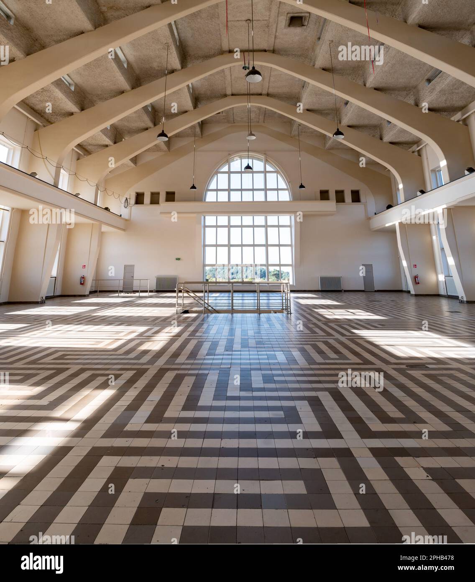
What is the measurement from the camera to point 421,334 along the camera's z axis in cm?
534

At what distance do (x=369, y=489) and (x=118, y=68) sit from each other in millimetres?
12275

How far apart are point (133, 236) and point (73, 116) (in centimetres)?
718

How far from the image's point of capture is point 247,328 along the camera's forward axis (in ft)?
20.3

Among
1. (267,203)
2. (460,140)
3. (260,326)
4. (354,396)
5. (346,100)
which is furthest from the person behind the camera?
(267,203)

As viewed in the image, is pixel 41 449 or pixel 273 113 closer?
pixel 41 449

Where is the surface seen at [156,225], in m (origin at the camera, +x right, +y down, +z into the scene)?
(-4.78, -3.89, 16.44)

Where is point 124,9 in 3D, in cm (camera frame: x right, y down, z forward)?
(-312, -775, 768)

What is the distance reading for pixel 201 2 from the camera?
7.27 metres

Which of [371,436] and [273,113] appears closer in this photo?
[371,436]

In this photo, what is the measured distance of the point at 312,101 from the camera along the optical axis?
40.2ft

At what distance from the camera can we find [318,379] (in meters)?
3.18

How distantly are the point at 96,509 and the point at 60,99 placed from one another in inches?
488

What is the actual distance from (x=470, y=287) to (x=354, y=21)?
8816mm

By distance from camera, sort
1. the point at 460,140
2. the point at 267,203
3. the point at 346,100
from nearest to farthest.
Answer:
the point at 460,140 < the point at 346,100 < the point at 267,203

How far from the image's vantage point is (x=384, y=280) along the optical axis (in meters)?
15.9

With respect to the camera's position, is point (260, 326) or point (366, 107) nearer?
point (260, 326)

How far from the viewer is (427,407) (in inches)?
98.3

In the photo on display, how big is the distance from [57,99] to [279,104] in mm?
9233

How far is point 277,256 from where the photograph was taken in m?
16.5

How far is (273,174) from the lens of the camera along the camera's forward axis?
54.5 feet

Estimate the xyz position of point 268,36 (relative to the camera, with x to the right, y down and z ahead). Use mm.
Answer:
(1060, -8777, 9602)

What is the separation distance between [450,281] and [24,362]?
46.9ft
